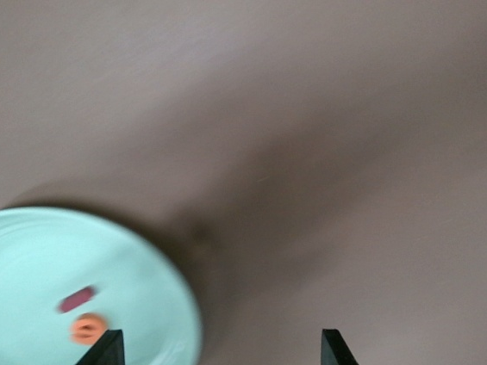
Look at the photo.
The round pale mint-green plate at (34, 256): how far above or below the gripper axis, as the wrist camera sees it? Tell me briefly. Roughly 25 millimetres up.
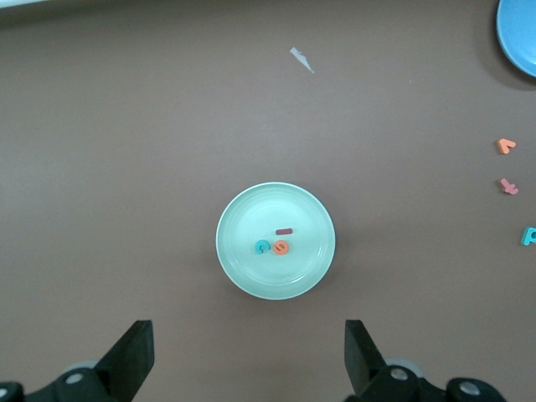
The round pale mint-green plate at (265, 208): how far above or below the gripper axis, as the wrist camera sees it? Tell me briefly. Roughly 21 millimetres up.
